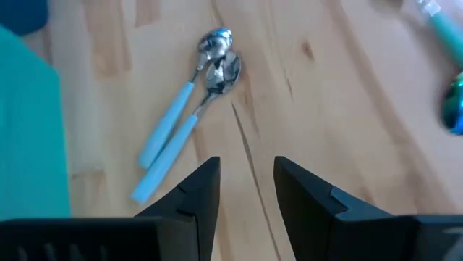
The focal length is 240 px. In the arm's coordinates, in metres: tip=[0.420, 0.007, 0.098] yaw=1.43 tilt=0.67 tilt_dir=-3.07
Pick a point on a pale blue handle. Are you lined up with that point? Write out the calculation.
Pale blue handle: pixel (158, 138)
Spot straight below the gripper: (262, 184)
Gap right in the image ≈ -0.092 m
Gap up in the image ≈ 0.041 m
Image right, in the arm's axes = (cos(yaw), sin(yaw)) = (cos(1.43), sin(1.43)) = (0.140, 0.990)
Image up, in the arm's axes = (-sin(yaw), cos(yaw)) = (-0.990, 0.140)
Move = gap right × image right + gap up × image up = -0.092 × (0.140, 0.990) + 0.041 × (-0.990, 0.140) = (-0.053, -0.085) m
New position = tip + move = (0.420, 0.007) + (-0.053, -0.085) = (0.367, -0.078) m
Distance to move = √((-0.053)² + (-0.085)²) = 0.100 m
Lined up (within 0.02 m)? 0.100 ≥ 0.02, so no
